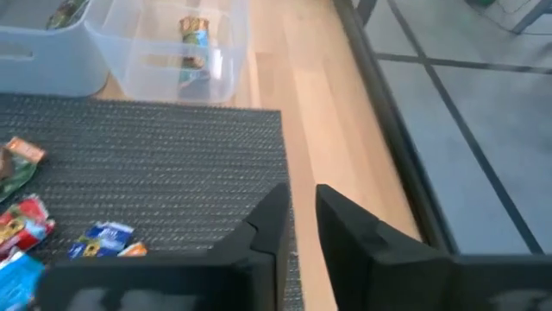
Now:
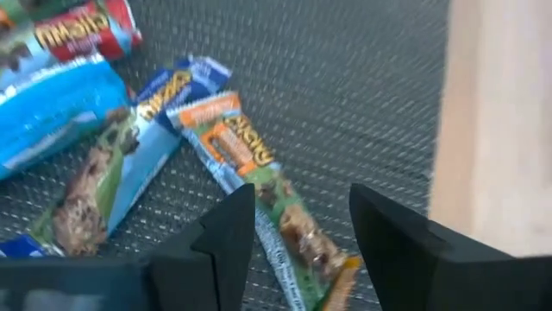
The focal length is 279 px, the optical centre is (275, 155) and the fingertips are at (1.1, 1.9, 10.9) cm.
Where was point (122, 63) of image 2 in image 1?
[39, 247]
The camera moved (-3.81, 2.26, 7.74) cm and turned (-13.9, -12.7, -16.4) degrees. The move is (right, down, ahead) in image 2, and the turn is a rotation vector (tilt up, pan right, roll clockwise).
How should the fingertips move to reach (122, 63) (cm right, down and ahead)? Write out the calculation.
Same point in image 1: (39, 247)
Lens distortion: small
Without the rotation = (39, 247) rotated by (13.9, 12.7, 16.4) degrees = (128, 119)
Parallax in y = 119 - 63 = 56 px
Pixels from centre = 119 - 155 = -36 px
Depth = (focal length · move down - pixels from centre · move ahead) / parallax = (279 · 2.26 - (-36) · 7.74) / 56 = (630.54 - (-278.64)) / 56 = 909.18 / 56 = 16.2 cm
Right of the camera = (x - centre x) · depth / focal length = (122 - 275) · 16.2 / 279 = -8.9 cm
Down from the camera = (y - centre y) · depth / focal length = (63 - 155) · 16.2 / 279 = -5.3 cm
Offset = (right, down, depth) - fingertips = (-8.9, -5.3, 16.2) - (1.1, 1.9, 10.9) = (-10.0, -7.2, 5.3) cm
Would the fingertips close on that exact spot? no
